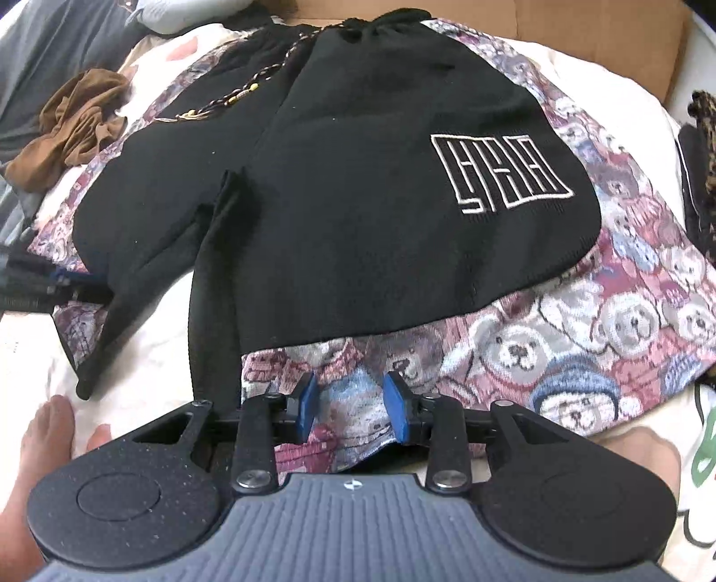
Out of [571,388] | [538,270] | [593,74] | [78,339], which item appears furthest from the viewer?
[593,74]

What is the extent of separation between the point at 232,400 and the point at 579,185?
0.259 meters

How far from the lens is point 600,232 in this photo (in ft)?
0.548

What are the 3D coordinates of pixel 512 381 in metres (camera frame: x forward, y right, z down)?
(0.149, 0.077, 0.036)

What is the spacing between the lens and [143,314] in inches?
7.85

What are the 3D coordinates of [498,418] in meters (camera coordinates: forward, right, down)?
(0.081, 0.039, 0.030)

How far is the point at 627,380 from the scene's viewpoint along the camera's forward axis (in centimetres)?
12.7

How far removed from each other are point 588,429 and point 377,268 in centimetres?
13.9

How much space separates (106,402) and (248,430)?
183 mm

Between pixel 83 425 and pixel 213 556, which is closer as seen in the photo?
pixel 213 556

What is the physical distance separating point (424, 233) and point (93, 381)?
253mm

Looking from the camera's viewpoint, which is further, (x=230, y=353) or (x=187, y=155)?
(x=187, y=155)

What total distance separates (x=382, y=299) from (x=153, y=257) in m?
0.176

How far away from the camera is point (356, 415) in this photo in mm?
150

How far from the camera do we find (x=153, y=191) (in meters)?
0.262

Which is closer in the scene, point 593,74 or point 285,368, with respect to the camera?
point 285,368

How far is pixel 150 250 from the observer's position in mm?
217

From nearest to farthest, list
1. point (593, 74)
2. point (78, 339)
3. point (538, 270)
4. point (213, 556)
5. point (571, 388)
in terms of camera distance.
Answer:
point (213, 556) < point (571, 388) < point (538, 270) < point (78, 339) < point (593, 74)

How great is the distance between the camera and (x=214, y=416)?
0.083 meters

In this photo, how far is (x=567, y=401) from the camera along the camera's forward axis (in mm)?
135

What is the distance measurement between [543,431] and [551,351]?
0.088 m

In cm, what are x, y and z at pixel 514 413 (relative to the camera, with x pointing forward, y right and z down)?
(8.2, 4.4, 3.0)

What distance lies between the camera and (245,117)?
277 mm
